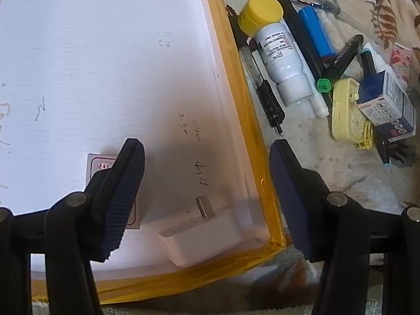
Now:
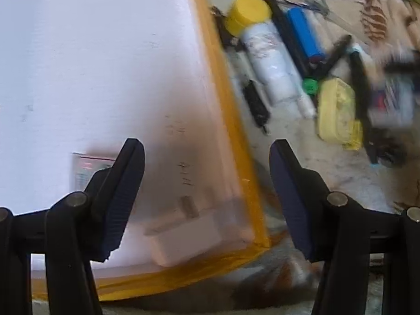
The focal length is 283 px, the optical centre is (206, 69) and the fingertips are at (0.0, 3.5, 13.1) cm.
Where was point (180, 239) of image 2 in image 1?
[197, 239]
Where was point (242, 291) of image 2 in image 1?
[256, 291]
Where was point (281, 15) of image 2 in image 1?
[294, 14]
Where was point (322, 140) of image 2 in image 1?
[335, 140]
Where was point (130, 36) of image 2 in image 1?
[143, 35]
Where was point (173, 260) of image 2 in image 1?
[191, 261]
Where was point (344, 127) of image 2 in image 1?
[357, 127]
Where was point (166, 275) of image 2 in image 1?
[183, 275]
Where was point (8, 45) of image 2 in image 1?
[18, 43]
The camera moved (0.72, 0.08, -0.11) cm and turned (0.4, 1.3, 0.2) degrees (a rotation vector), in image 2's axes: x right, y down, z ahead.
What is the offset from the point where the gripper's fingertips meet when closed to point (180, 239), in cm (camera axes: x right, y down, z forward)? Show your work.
In image 1: (197, 239)
Lens distortion: too large to triangulate
Estimated depth: about 14.4 cm
Right of the camera: about -1.5 cm
Down from the camera: about 10.0 cm
From the fingertips = (right, down, depth) - fingertips = (-1.5, 10.0, 14.4) - (0.0, 3.5, 13.1) = (-1.5, 6.5, 1.3) cm
Between the fingers? no
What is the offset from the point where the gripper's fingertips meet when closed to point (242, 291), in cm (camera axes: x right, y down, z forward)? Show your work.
In image 1: (256, 291)
Lens distortion: too large to triangulate
Estimated depth: about 15.9 cm
Right of the camera: about 2.6 cm
Down from the camera: about 16.3 cm
From the fingertips = (right, down, depth) - fingertips = (2.6, 16.3, 15.9) - (0.0, 3.5, 13.1) = (2.6, 12.8, 2.8) cm
Between the fingers? no
